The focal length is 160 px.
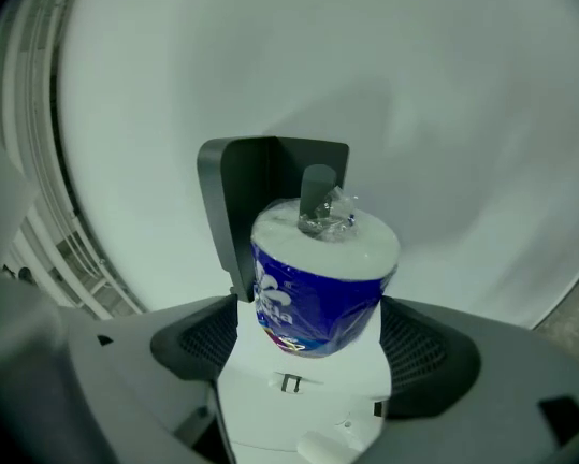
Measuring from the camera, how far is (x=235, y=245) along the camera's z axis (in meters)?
0.126

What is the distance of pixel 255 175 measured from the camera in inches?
5.32

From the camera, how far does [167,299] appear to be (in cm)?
64.2

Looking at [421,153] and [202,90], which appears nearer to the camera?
[421,153]

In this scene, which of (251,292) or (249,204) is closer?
(249,204)

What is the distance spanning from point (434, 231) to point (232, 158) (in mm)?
226

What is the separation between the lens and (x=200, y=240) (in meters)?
0.290

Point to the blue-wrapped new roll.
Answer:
(318,290)

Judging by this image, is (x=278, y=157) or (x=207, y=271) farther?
(x=207, y=271)

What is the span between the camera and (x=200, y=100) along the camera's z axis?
5.86 inches

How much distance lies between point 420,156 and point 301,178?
127 mm

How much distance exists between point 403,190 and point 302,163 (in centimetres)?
11.2

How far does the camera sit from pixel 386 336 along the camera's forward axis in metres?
0.072

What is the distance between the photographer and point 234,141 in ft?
0.304

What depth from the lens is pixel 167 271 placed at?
0.446 m

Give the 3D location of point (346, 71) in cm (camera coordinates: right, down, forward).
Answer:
(4.7, -14.2, 9.9)

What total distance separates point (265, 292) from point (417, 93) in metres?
0.202

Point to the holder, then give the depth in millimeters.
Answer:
(244, 189), 123 millimeters

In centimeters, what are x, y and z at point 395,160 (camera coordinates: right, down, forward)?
(10.4, -6.9, 13.0)
